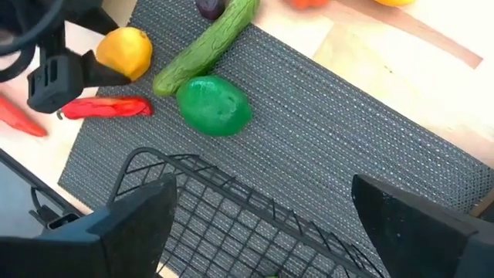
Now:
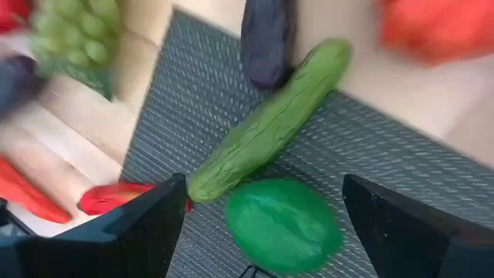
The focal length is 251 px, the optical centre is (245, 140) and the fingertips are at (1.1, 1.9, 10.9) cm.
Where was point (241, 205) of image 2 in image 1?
[189, 88]
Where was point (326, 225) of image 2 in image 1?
[241, 99]
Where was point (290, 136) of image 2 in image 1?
[222, 48]
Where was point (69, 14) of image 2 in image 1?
out of view
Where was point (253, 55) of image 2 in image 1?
out of view
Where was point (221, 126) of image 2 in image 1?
[180, 50]
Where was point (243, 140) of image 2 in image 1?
[193, 47]
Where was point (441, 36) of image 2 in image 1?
out of view
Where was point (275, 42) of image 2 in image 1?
out of view
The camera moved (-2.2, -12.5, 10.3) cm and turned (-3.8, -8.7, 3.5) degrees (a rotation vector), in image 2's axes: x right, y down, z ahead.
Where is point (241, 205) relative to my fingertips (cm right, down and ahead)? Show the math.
Match in image 1: (189, 88)
Lens distortion: small
With the camera's turn undone = (189, 88) rotated by (3.8, 8.7, -3.5) degrees = (224, 74)
Shift in y = 74 − 205 = -131 px
Pixels from centre = 74 − 140 = -66 px
Depth = (focal length × move down − pixels from centre × move ahead) ÷ shift = (251 × (-12.5) − (-66) × 10.3) ÷ (-131) = (-3137.5 − (-679.8)) ÷ (-131) = -2457.7 ÷ (-131) = 18.8 cm
Right of the camera = (x − centre x) × depth ÷ focal length = (241 − 245) × 18.8 ÷ 251 = -0.3 cm
Down from the camera = (y − centre y) × depth ÷ focal length = (205 − 140) × 18.8 ÷ 251 = 4.9 cm
From the fingertips = (right, down, depth) − fingertips = (-0.3, 4.9, 18.8) − (1.1, 1.9, 10.9) = (-1.4, 3.0, 7.9) cm
Between the fingers? no
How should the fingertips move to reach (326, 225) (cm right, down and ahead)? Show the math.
Match in image 1: (241, 99)
Lens distortion: small
With the camera's turn undone = (241, 99) rotated by (3.8, 8.7, -3.5) degrees = (276, 80)
Shift in y = 80 − 225 = -145 px
Pixels from centre = 80 − 140 = -60 px
Depth = (focal length × move down − pixels from centre × move ahead) ÷ shift = (251 × (-12.5) − (-60) × 10.3) ÷ (-145) = (-3137.5 − (-618)) ÷ (-145) = -2519.5 ÷ (-145) = 17.4 cm
Right of the camera = (x − centre x) × depth ÷ focal length = (326 − 245) × 17.4 ÷ 251 = 5.6 cm
Down from the camera = (y − centre y) × depth ÷ focal length = (225 − 140) × 17.4 ÷ 251 = 5.9 cm
From the fingertips = (right, down, depth) − fingertips = (5.6, 5.9, 17.4) − (1.1, 1.9, 10.9) = (4.5, 4.0, 6.5) cm
Between the fingers? no
